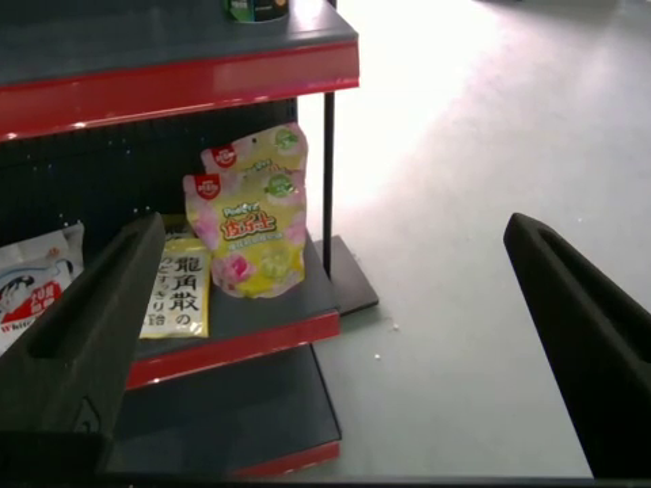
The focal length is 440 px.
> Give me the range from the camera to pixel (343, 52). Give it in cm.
about 40.2 centimeters
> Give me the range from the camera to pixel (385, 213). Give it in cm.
about 163.5 centimeters
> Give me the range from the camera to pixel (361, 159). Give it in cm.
about 184.4 centimeters
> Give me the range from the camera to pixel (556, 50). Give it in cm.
about 265.9 centimeters
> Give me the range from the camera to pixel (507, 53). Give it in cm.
about 259.9 centimeters
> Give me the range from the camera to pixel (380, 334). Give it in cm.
about 128.6 centimeters
